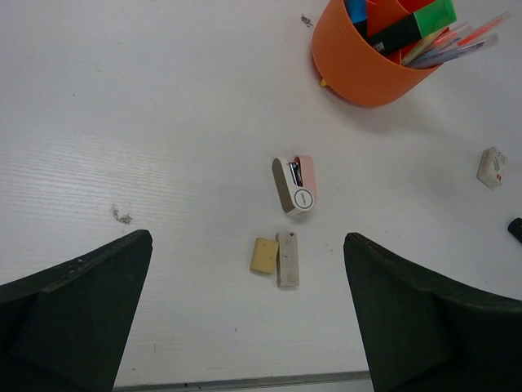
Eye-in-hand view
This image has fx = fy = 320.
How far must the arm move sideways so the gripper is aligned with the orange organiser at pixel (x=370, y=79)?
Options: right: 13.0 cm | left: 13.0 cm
right: 13.0 cm
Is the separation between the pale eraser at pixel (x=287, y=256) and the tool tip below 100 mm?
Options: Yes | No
No
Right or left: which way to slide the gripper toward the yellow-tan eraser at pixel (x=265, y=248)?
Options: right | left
right
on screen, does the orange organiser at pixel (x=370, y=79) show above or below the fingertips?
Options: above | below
above
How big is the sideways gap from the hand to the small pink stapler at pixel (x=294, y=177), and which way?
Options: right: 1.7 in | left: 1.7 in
right: 1.7 in
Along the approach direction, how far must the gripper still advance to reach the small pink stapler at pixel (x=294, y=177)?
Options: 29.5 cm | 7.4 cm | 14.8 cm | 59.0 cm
14.8 cm
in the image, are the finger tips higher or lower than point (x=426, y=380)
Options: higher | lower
higher
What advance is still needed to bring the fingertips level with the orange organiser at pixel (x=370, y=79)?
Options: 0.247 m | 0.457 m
0.247 m
